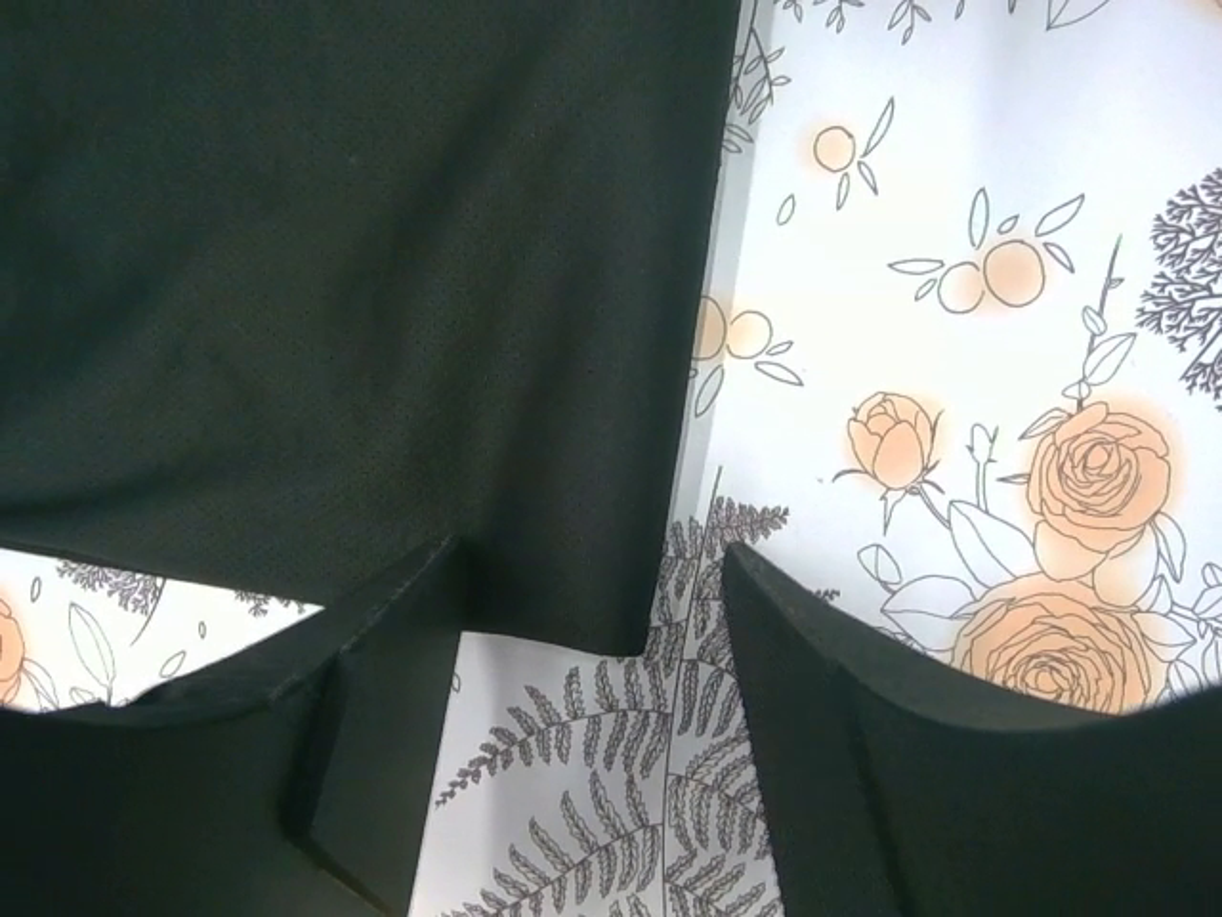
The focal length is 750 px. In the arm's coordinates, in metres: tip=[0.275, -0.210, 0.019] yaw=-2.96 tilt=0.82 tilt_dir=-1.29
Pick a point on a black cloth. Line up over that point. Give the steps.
Black cloth: pixel (354, 266)
Going straight down, the gripper lands at: (590, 553)
Error right in the image: about -0.049 m
Error up in the image: about 0.058 m
Image right, in the arm's axes = (cos(yaw), sin(yaw)) = (cos(-2.96), sin(-2.96)) = (-0.984, -0.181)
Image up, in the arm's axes = (-sin(yaw), cos(yaw)) = (0.181, -0.984)
Move = error right * image right + error up * image up = -0.049 * (-0.984, -0.181) + 0.058 * (0.181, -0.984) = (0.059, -0.048) m
New position = tip + move = (0.275, -0.210) + (0.059, -0.048) = (0.334, -0.258) m
Distance to move = sqrt(0.059^2 + (-0.048)^2) = 0.076 m
Lined up before the move (within 0.02 m)? 0.076 >= 0.02, so no
